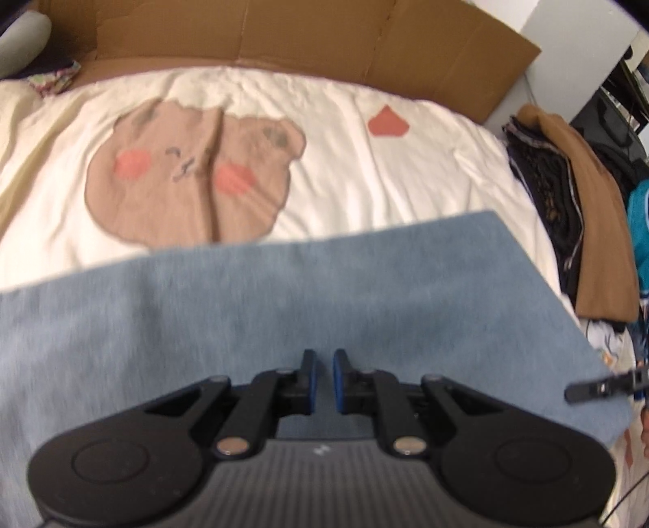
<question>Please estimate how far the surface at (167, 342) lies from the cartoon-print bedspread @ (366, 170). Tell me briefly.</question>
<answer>Close to 0.236 m.</answer>
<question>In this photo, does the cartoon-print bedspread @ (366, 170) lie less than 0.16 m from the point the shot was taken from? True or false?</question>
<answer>false</answer>
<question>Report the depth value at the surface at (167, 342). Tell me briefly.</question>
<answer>That's 0.121 m.</answer>
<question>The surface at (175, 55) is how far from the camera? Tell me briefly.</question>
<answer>0.369 m.</answer>
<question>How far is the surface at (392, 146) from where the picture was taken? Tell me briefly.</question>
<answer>Maybe 0.322 m.</answer>
